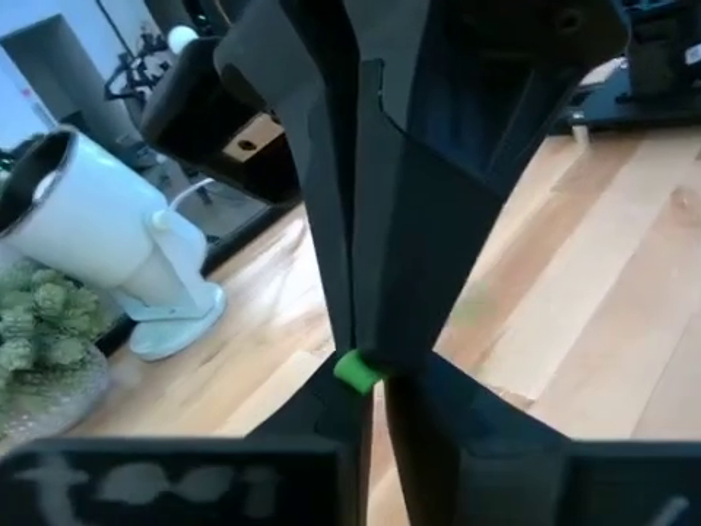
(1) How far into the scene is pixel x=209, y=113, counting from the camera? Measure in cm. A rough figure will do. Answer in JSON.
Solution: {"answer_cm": 14}
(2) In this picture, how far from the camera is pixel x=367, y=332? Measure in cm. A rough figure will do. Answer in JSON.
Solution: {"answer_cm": 7}
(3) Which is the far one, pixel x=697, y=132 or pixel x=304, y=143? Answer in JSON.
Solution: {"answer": "pixel x=697, y=132"}
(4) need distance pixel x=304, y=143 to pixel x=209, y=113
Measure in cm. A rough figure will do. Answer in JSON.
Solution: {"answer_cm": 6}
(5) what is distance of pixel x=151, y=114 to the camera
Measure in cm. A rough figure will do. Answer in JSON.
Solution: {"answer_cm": 14}
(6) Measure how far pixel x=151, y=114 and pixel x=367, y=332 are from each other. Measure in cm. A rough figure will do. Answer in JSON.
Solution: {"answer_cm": 11}
